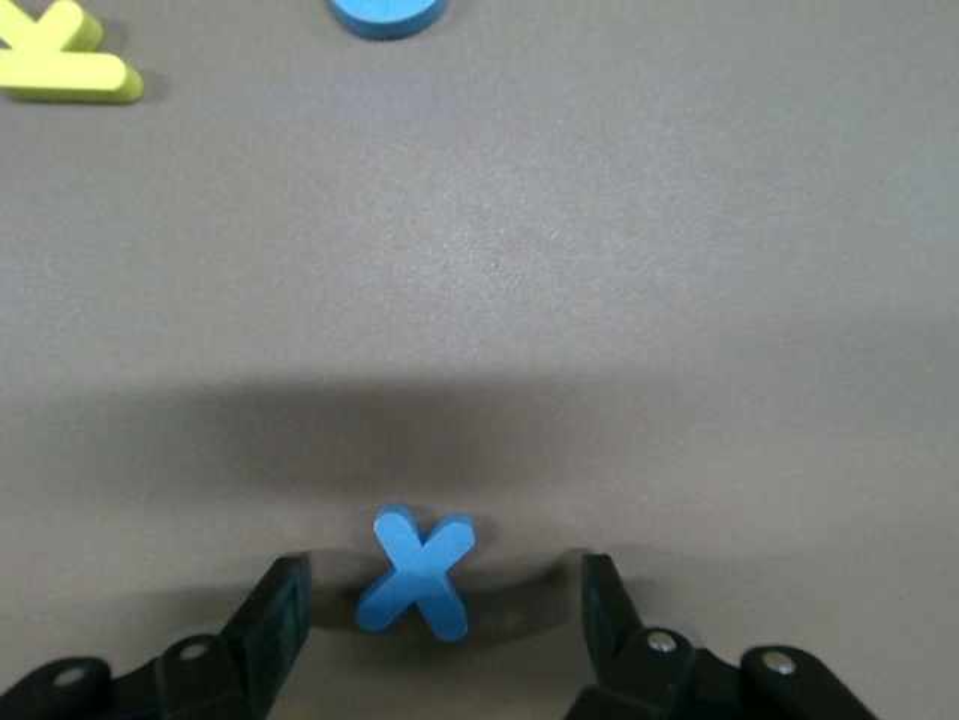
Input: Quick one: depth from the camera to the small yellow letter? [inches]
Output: 5.3 in
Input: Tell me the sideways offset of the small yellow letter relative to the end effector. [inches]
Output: 3.6 in left
